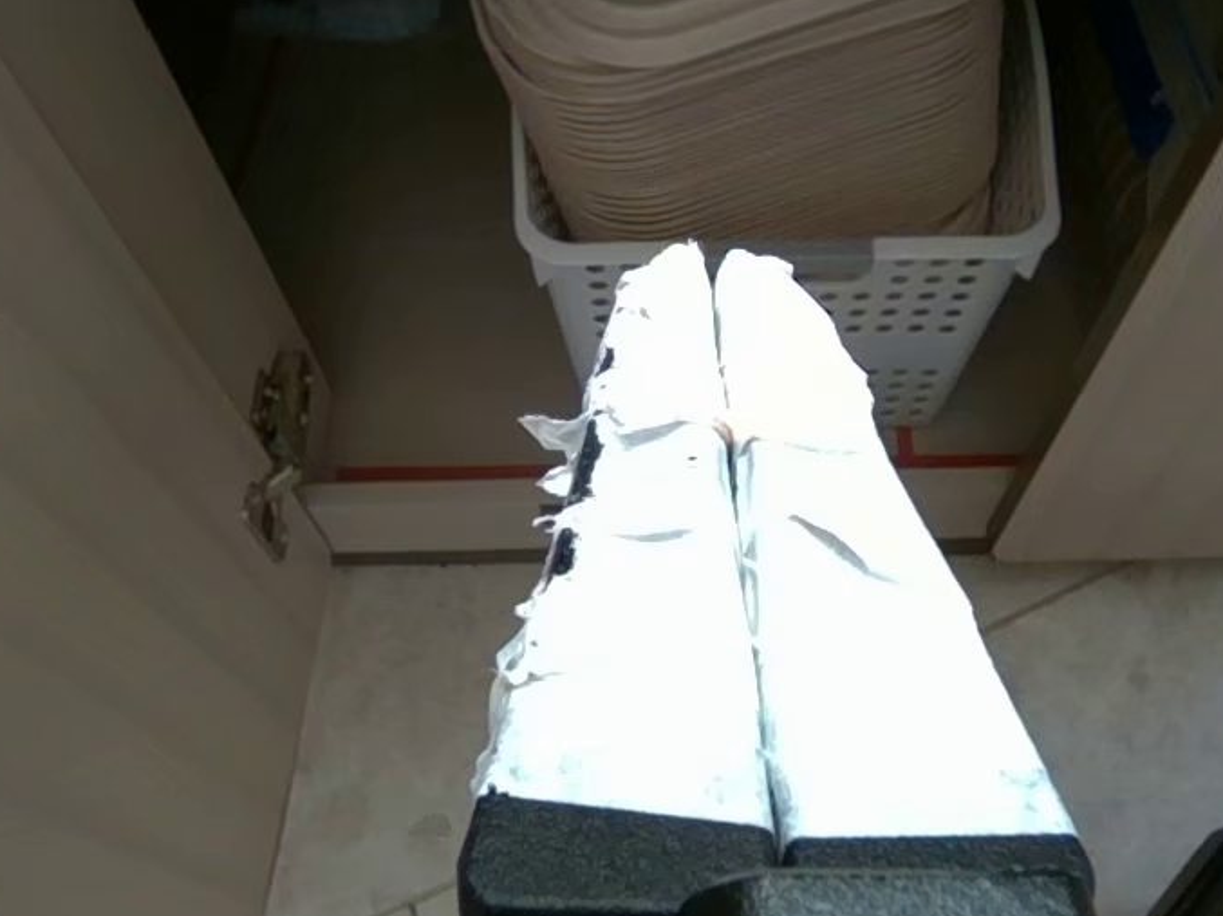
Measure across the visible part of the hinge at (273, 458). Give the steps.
True span ≈ 10.8 cm
Edges: (263, 544), (287, 351)
Span in the image = √((287 - 263)² + (544 - 351)²) = 194 px
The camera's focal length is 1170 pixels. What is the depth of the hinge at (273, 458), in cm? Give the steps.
Depth = focal length × true span / span in the image = 1170 × 10.8 / 194 = 65.1 cm
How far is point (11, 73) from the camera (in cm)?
39.3
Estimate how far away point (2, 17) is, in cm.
38.6
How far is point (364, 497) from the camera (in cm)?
67.7
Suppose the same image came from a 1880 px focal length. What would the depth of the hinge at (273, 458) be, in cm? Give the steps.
Depth = focal length × true span / span in the image = 1880 × 10.8 / 194 = 104.7 cm
